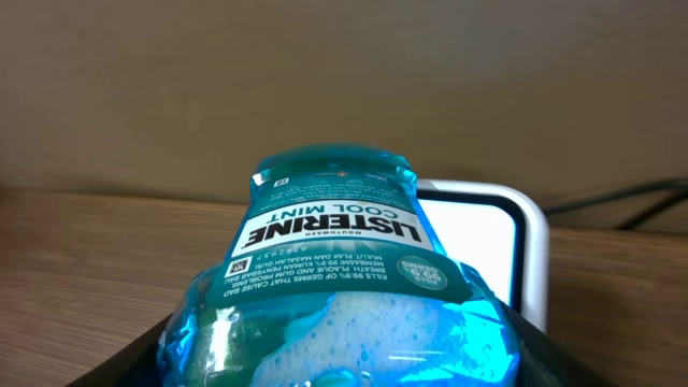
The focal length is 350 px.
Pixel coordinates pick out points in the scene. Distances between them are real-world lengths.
Query: So how far is the spot at pixel (217, 276) from the spot at pixel (280, 298)?
Result: about 1.9 cm
Query: Which is the closer of the two, the spot at pixel (280, 298) or the spot at pixel (243, 94)?
Result: the spot at pixel (280, 298)
Query: Is the spot at pixel (636, 330) nearer the camera than the spot at pixel (143, 123) is? Yes or no?
Result: yes
